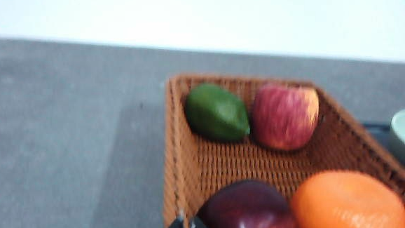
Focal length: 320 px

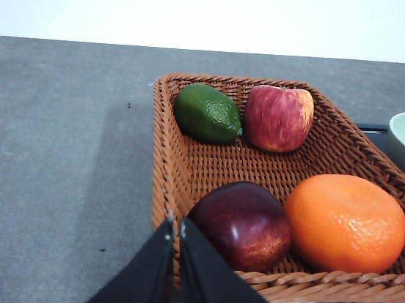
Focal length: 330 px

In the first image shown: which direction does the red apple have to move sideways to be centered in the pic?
left
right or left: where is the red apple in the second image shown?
right
